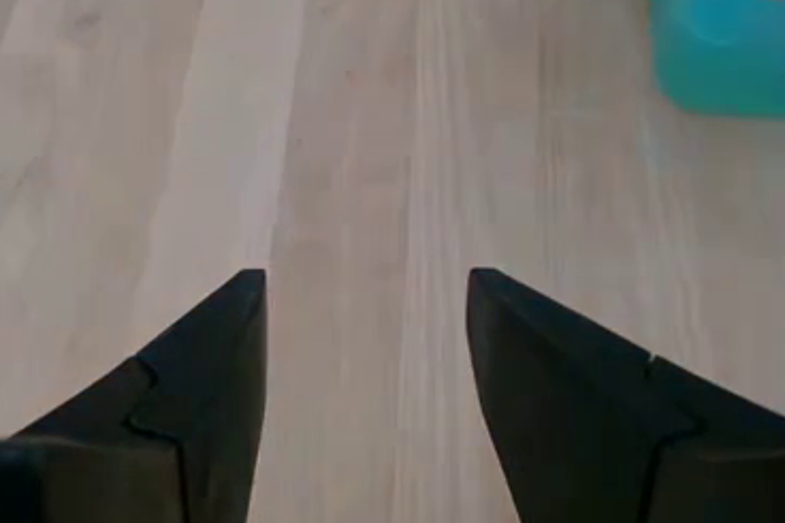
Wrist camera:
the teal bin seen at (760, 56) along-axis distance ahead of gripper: 4.5 inches.
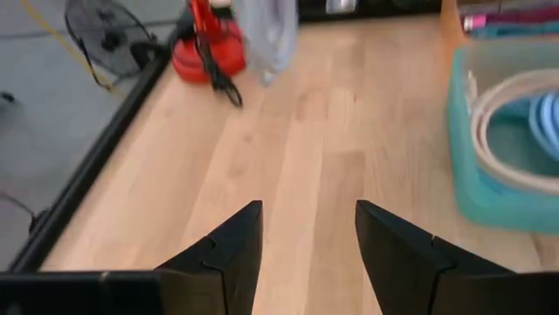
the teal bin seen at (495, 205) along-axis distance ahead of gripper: 3.9 inches.
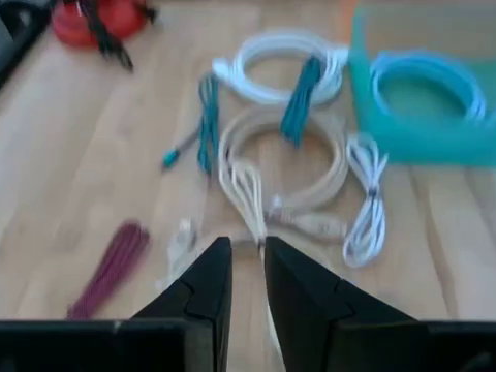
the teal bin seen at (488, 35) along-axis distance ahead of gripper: 12.3 inches.
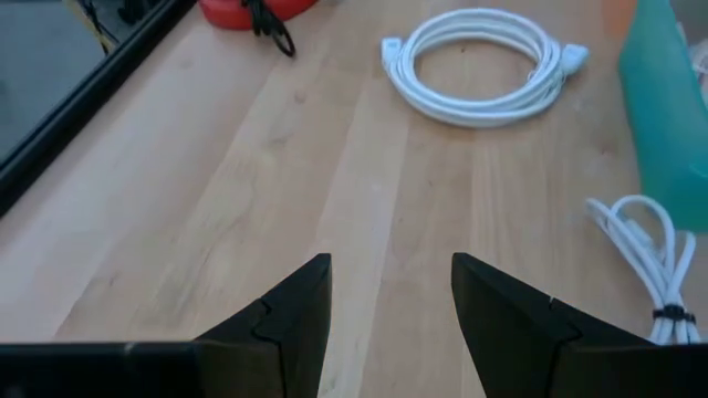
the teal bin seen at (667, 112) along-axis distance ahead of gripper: 4.2 inches.
